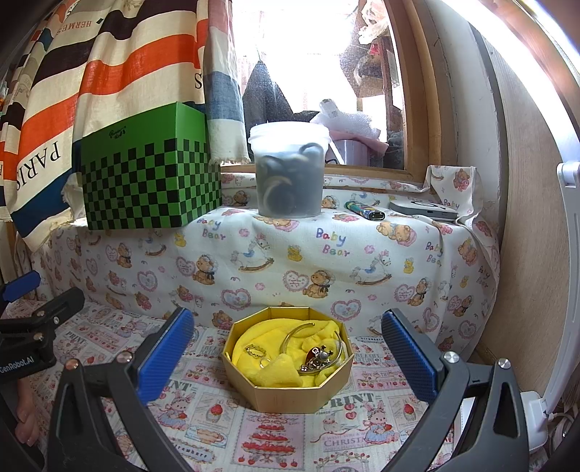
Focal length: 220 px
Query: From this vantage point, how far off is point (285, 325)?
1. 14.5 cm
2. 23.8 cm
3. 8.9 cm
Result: 2. 23.8 cm
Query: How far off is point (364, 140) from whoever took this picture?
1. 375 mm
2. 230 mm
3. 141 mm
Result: 1. 375 mm
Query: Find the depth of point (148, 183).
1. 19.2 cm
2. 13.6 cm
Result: 1. 19.2 cm
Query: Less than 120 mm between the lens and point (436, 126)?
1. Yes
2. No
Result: 2. No
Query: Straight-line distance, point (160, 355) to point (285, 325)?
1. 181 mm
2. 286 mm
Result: 1. 181 mm
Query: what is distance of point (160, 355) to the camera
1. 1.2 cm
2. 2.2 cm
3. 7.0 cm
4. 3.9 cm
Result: 3. 7.0 cm
